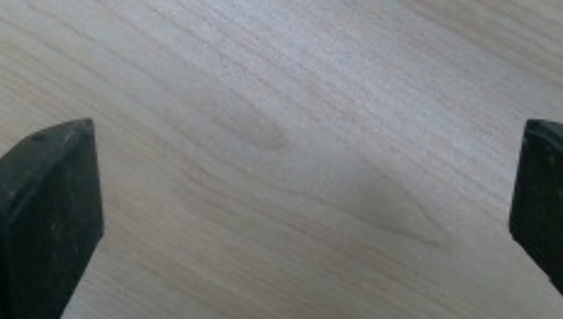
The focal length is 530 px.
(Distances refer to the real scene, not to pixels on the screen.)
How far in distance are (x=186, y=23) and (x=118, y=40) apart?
0.017 metres

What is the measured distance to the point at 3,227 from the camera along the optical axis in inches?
2.52

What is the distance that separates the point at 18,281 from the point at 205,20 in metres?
0.083

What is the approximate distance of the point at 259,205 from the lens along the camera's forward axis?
13.0 centimetres

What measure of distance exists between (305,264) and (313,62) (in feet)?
0.164

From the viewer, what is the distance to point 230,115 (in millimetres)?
131

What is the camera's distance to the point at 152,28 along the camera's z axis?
5.13 inches

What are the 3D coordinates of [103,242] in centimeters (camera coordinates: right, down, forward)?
(-4.2, 2.0, 12.6)

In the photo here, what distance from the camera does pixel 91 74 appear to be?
128 millimetres

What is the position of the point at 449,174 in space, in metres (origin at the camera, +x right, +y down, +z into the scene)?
(0.042, 0.004, 0.135)

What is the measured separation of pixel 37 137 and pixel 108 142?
0.042 metres

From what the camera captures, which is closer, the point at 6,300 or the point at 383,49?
the point at 6,300

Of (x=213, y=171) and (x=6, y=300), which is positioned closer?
(x=6, y=300)

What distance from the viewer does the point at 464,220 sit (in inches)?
5.31

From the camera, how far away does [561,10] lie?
14.1 centimetres

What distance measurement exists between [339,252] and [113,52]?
0.074 m

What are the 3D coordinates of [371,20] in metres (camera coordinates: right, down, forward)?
(0.023, -0.036, 0.136)

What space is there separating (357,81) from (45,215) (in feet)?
0.277

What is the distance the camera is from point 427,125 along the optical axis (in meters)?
0.136

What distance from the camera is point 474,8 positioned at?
5.47 inches
